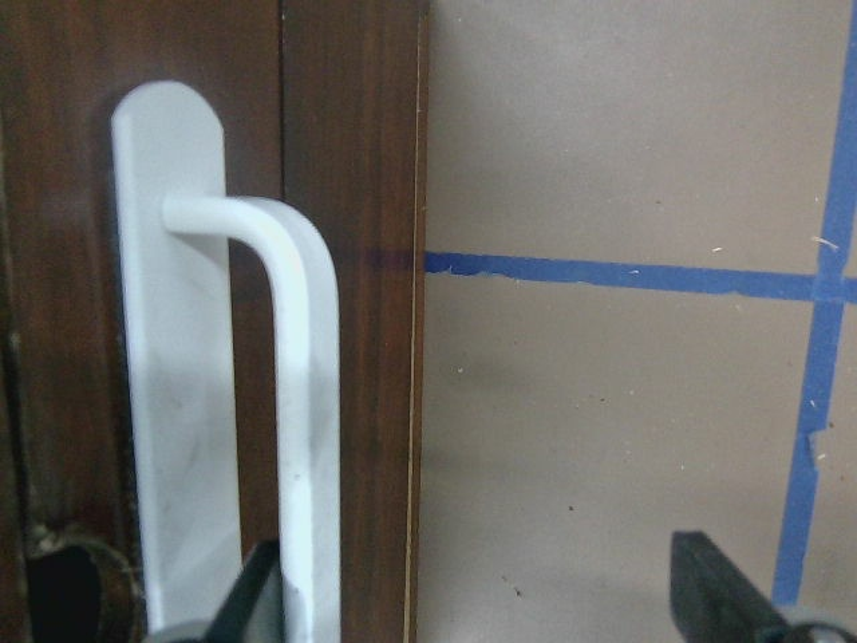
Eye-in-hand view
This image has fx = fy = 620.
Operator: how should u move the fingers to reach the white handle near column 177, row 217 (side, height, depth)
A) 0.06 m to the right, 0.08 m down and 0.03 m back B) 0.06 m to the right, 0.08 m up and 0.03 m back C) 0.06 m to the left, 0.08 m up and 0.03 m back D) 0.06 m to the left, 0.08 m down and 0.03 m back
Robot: C)
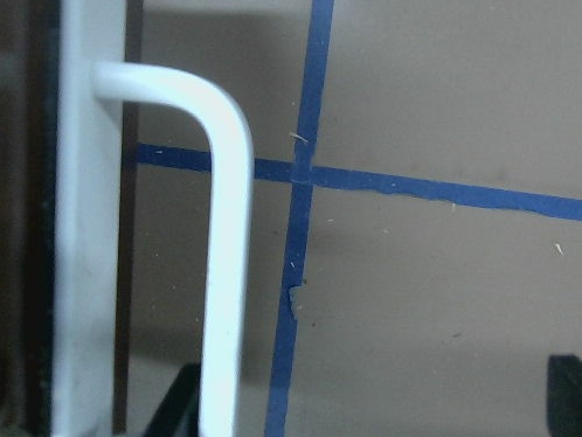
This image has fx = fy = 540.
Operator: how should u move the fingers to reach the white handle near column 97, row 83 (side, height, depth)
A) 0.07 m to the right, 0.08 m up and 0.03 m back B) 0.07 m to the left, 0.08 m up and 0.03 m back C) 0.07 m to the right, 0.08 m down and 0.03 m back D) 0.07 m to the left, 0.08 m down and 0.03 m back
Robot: B)
